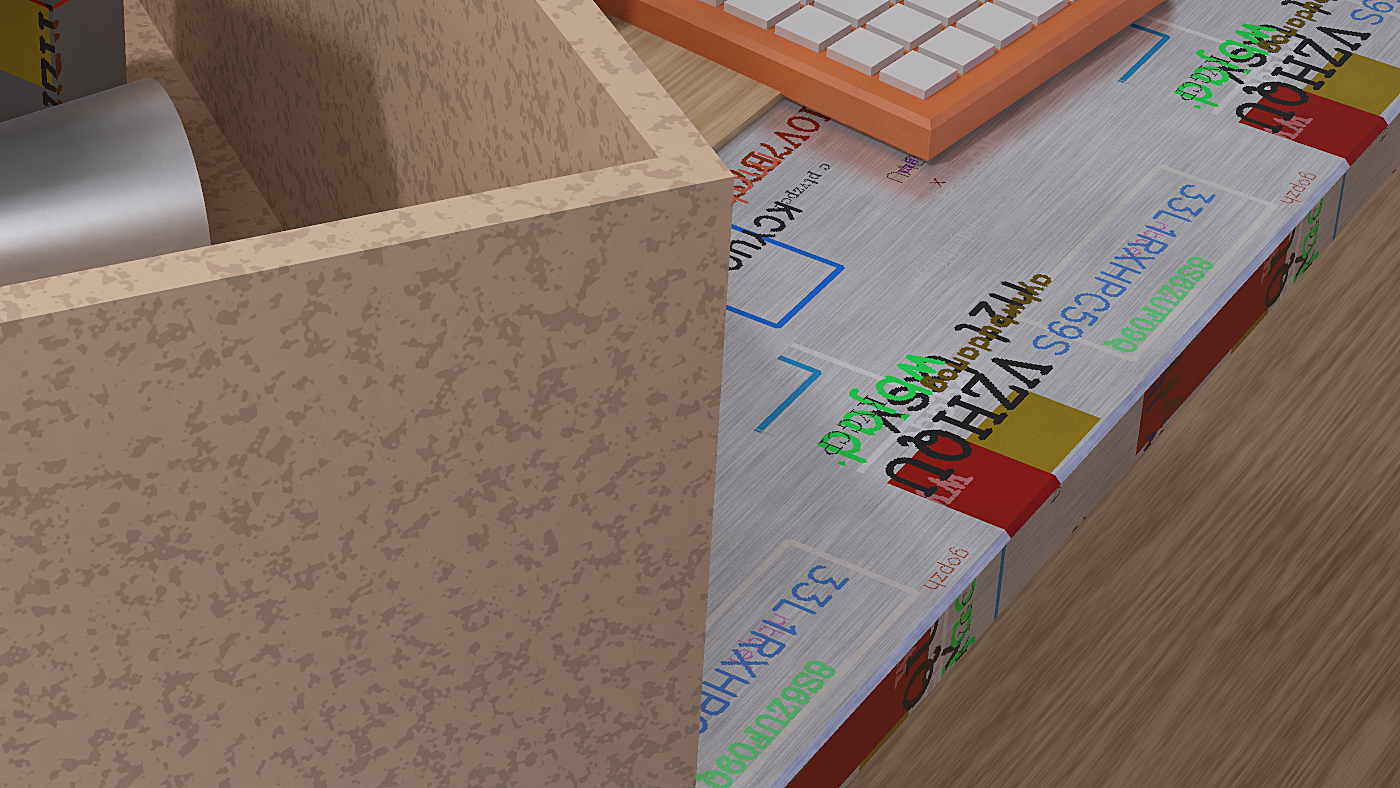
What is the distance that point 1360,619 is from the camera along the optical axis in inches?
87.83

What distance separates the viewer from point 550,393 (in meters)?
0.826

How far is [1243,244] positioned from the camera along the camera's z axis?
1118mm

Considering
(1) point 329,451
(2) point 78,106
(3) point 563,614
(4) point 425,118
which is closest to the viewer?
(1) point 329,451

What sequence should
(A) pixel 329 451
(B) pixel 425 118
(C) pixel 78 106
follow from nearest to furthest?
(A) pixel 329 451
(B) pixel 425 118
(C) pixel 78 106

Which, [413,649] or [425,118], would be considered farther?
[425,118]

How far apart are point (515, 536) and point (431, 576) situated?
0.064 ft

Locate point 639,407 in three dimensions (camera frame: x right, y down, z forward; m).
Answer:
(-0.013, 0.003, 0.839)

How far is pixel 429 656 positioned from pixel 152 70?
0.350 meters

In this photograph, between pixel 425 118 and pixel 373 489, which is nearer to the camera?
pixel 373 489

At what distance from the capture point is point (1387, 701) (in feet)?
7.133

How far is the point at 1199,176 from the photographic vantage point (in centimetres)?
114.6

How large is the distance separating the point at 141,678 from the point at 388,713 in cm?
6.0

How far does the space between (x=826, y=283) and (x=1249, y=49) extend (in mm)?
188

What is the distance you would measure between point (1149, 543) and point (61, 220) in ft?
4.437

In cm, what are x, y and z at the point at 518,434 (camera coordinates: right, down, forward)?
(-3.8, 0.8, 82.9)

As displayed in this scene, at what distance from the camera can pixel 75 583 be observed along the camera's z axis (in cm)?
80.3

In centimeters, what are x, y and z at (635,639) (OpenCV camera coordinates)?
(-1.4, 5.4, 87.6)

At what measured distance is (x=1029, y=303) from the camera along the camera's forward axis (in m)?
1.089

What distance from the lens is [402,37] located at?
959 mm

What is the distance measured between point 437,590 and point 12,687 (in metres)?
0.092

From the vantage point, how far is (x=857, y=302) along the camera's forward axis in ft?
3.561

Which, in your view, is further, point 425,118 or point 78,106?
point 78,106
